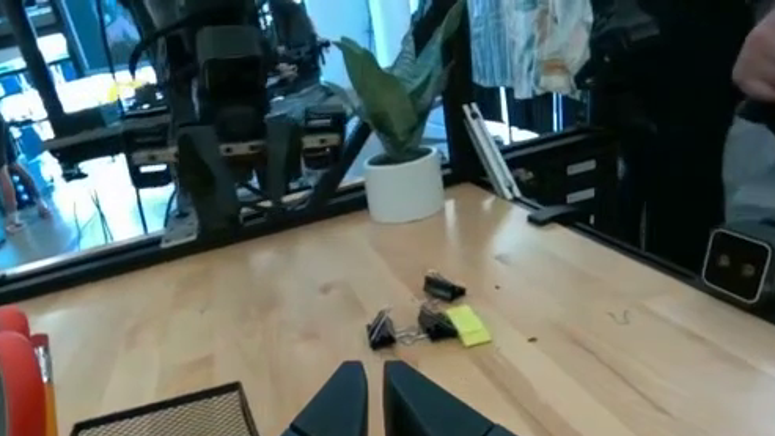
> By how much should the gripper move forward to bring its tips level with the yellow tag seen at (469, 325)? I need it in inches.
10.2 in forward.
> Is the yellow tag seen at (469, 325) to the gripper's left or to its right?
That's right.
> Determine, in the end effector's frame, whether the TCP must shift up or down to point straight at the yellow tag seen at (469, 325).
Move down.
